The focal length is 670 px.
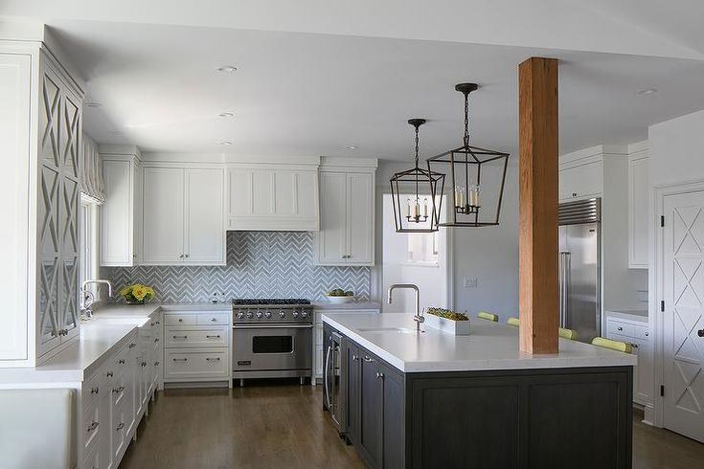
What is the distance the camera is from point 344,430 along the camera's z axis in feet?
16.0

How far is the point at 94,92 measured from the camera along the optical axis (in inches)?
172

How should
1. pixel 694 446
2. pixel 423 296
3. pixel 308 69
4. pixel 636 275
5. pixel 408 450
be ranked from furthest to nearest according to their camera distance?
pixel 423 296, pixel 636 275, pixel 694 446, pixel 308 69, pixel 408 450

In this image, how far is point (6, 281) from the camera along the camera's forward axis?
3.07 metres

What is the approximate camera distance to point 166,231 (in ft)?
22.9

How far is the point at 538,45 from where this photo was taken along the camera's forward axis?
343cm

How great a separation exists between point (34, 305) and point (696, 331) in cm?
439

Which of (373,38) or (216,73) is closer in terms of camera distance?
(373,38)

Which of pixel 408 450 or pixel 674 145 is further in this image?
pixel 674 145

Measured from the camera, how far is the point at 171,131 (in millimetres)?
5820

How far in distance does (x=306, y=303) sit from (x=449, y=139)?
7.46 feet

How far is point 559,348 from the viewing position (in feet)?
12.2

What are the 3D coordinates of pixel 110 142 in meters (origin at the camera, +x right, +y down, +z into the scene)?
(-2.28, -0.87, 6.36)

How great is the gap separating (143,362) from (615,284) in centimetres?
427

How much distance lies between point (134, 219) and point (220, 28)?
3.99 m

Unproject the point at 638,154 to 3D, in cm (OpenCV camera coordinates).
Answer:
(262, -73, 616)

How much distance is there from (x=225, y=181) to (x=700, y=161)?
14.5ft

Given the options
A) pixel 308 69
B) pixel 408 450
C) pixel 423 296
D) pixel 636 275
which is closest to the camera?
pixel 408 450

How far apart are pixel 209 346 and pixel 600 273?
388 cm

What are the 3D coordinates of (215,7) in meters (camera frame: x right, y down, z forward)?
(-0.64, -1.06, 3.13)

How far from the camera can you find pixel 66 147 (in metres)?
3.65

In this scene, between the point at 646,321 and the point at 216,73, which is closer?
the point at 216,73

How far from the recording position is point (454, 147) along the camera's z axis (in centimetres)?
659
